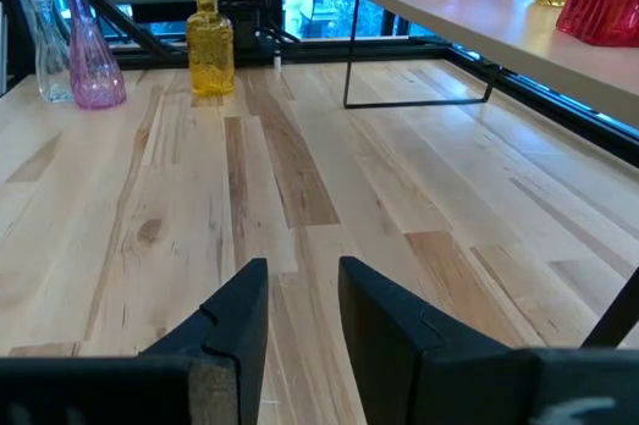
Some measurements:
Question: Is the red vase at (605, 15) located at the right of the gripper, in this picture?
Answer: yes

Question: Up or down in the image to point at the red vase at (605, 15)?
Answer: up

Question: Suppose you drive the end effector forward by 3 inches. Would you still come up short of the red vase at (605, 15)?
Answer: yes

